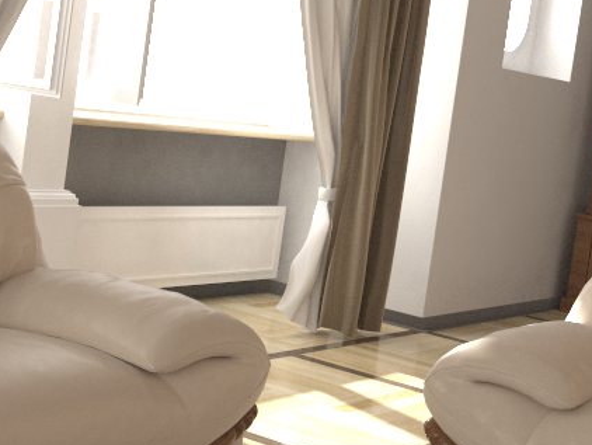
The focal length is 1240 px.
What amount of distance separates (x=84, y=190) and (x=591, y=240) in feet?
9.47

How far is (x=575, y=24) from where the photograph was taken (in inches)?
255

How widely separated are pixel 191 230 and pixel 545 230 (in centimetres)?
208

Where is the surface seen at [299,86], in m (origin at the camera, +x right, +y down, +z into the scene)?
(0.02, -0.66, 6.06)

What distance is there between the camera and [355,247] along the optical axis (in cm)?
518

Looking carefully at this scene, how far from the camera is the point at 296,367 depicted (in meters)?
4.65

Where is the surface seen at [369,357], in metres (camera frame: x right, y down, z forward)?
(0.30, 0.54, 4.97)

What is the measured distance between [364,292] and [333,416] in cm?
148

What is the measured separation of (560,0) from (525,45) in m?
0.31

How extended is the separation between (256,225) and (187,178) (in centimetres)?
45

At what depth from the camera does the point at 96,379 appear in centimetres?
235

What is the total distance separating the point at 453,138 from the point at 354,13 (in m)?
0.83

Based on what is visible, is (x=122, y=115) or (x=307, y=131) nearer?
(x=122, y=115)

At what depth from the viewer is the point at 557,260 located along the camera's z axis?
6.77 meters

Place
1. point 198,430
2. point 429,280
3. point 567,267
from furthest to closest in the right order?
1. point 567,267
2. point 429,280
3. point 198,430

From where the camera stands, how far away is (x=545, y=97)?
6.29 metres

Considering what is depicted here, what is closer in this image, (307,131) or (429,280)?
(429,280)

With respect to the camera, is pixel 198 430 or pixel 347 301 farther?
pixel 347 301

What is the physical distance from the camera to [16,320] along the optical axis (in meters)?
2.68

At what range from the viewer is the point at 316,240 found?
5.18 meters

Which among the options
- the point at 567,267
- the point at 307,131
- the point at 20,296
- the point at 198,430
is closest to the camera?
the point at 198,430

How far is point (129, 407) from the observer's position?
2370 millimetres

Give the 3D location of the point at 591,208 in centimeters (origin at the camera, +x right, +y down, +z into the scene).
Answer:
(160, -7, 665)
